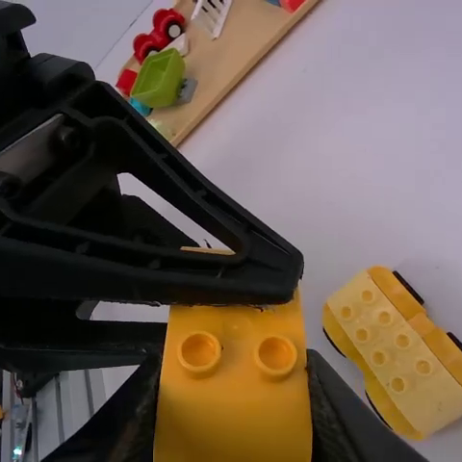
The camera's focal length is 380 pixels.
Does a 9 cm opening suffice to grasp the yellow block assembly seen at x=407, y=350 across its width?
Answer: yes
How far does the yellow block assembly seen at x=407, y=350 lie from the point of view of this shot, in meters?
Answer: about 0.199 m
